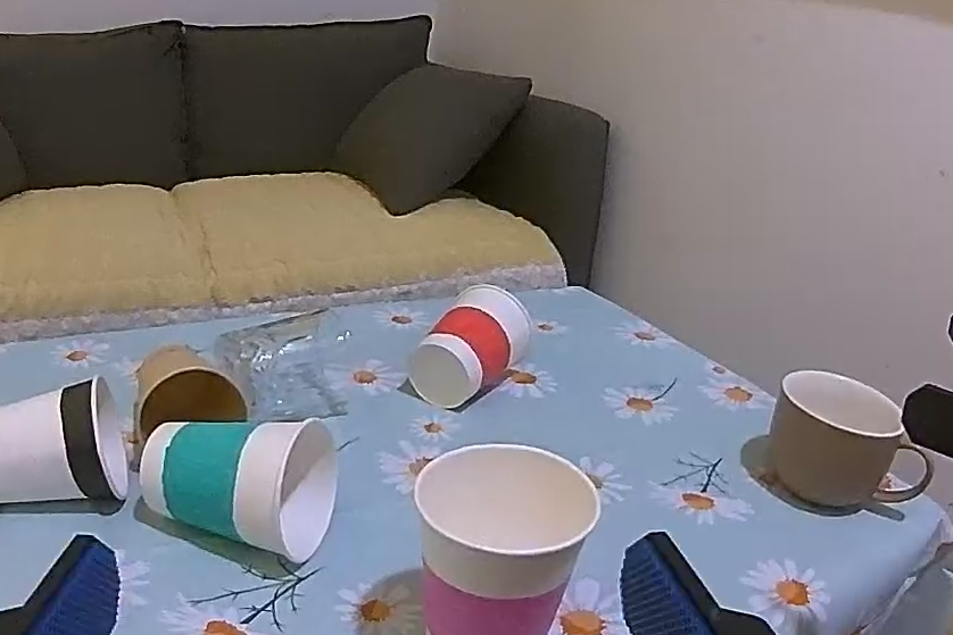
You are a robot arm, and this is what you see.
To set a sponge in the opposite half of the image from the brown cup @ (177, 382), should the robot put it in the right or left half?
right
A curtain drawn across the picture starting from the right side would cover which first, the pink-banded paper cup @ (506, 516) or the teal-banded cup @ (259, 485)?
the pink-banded paper cup
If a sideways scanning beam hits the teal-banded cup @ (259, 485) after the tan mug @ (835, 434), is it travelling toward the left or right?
left
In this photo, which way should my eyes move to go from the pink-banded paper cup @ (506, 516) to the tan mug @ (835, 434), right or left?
right
